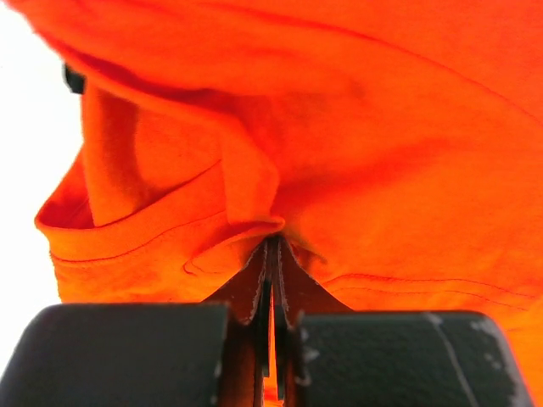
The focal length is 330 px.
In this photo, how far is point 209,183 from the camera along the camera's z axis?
13.3 centimetres

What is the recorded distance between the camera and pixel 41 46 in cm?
12.1

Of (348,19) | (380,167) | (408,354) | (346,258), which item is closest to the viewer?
(408,354)

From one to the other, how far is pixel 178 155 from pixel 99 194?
0.035 metres

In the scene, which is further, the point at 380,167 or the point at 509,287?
the point at 509,287

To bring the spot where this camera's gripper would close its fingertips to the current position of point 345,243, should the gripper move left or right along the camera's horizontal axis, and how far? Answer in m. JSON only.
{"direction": "right", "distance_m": 0.032}

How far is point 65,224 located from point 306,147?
104mm

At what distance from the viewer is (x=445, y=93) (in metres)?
0.114

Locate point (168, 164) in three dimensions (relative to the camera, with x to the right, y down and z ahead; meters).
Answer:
(-0.043, -0.016, 0.131)

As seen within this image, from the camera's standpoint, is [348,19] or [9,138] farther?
[9,138]

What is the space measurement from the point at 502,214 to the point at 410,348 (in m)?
0.134

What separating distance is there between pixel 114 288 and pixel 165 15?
117mm

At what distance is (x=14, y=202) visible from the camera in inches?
6.15

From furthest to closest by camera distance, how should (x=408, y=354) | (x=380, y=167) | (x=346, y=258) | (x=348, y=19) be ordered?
(x=346, y=258), (x=380, y=167), (x=348, y=19), (x=408, y=354)

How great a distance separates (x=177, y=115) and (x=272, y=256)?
0.060 metres

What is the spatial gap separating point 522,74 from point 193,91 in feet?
0.366

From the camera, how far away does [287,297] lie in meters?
0.083

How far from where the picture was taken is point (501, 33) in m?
0.104

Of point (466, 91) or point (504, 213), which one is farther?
point (504, 213)

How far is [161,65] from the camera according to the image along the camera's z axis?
11.2 cm

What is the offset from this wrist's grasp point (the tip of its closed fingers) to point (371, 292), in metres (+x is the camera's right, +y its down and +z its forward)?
(0.048, 0.024, 0.012)

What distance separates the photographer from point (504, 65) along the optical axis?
0.356ft

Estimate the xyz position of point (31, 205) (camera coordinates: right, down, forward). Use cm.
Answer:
(-11.6, 0.0, 15.6)

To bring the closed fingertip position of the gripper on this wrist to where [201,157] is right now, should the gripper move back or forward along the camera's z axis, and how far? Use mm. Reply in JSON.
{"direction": "back", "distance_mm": 19}

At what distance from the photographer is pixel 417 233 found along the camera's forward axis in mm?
144

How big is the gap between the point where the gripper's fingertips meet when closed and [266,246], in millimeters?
18

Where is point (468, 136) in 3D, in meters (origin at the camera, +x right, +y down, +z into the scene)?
(0.071, -0.025, 0.122)
